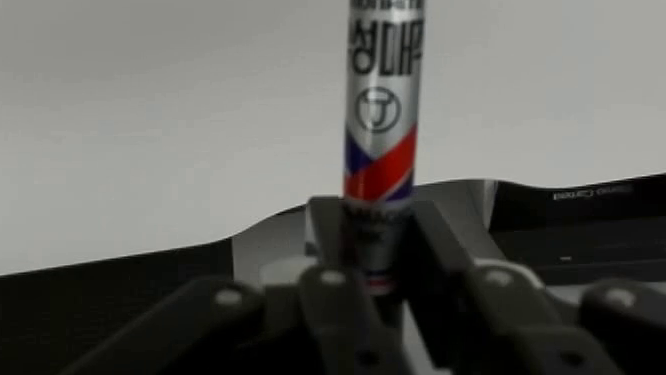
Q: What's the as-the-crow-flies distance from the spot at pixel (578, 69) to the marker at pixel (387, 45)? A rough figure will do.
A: 355 mm.
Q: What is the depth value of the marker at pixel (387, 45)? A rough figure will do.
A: 149 mm.
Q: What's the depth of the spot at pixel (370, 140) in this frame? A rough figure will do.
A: 154 mm.
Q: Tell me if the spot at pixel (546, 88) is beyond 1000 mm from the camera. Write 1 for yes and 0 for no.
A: 0
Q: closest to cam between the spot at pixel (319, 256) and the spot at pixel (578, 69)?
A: The spot at pixel (319, 256).
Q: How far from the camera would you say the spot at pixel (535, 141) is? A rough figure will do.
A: 520 mm.
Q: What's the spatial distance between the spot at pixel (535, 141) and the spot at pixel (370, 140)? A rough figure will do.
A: 388 mm.
